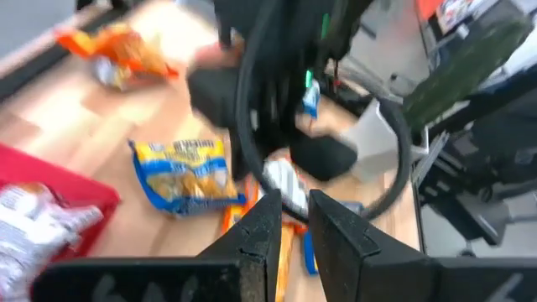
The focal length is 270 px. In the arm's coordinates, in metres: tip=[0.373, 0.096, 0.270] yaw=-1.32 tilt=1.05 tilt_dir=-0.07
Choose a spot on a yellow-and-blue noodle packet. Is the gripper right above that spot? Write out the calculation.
Yellow-and-blue noodle packet: pixel (185, 179)
Where the gripper would land: (166, 294)
Gap right in the image: about -0.010 m (measured parallel to the ground, though from here the point appears right of the landing spot)
Gap up in the image: about 0.130 m
Image right, in the arm's axes = (cos(yaw), sin(yaw)) = (cos(-1.32), sin(-1.32)) = (0.248, -0.969)
Image up, in the arm's axes = (-sin(yaw), cos(yaw)) = (0.969, 0.248)
Move = gap right * image right + gap up * image up = -0.010 * (0.248, -0.969) + 0.130 * (0.969, 0.248) = (0.123, 0.042) m
New position = tip + move = (0.373, 0.096) + (0.123, 0.042) = (0.496, 0.138) m
Length of the move = sqrt(0.123^2 + 0.042^2) = 0.130 m
Lined up (within 0.02 m)? 0.130 >= 0.02, so no
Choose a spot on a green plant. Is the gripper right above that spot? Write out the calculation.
Green plant: pixel (451, 82)
Where the gripper would land: (166, 294)
Gap right in the image: about 0.329 m
Gap up in the image: about 0.290 m
Image right, in the arm's axes = (cos(yaw), sin(yaw)) = (cos(-1.32), sin(-1.32)) = (0.248, -0.969)
Image up, in the arm's axes = (-sin(yaw), cos(yaw)) = (0.969, 0.248)
Move = gap right * image right + gap up * image up = 0.329 * (0.248, -0.969) + 0.290 * (0.969, 0.248) = (0.363, -0.247) m
New position = tip + move = (0.373, 0.096) + (0.363, -0.247) = (0.736, -0.151) m
Length of the move = sqrt(0.363^2 + (-0.247)^2) = 0.439 m
Lined up (within 0.02 m)? 0.439 >= 0.02, so no
